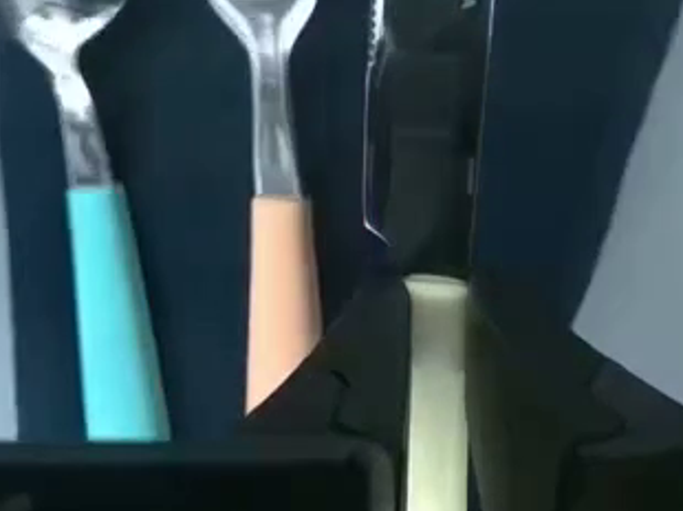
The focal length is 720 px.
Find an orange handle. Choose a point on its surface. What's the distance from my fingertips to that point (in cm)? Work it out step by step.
Where the fingertips would meet: pixel (434, 293), depth ≈ 10.9 cm
Orange handle: pixel (285, 311), depth ≈ 13.2 cm
Forward = object depth - fingertip depth = 13.2 - 10.9 = 2.3 cm
Right of the fingertips ≈ -2.5 cm
Down from the fingertips ≈ 0.7 cm
Straight-line distance = √(forward² + right² + down²) = √(2.3² + (-2.5)² + 0.7²) = 3.5 cm
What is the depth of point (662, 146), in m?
0.126
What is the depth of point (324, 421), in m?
0.061
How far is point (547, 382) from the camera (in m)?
0.069
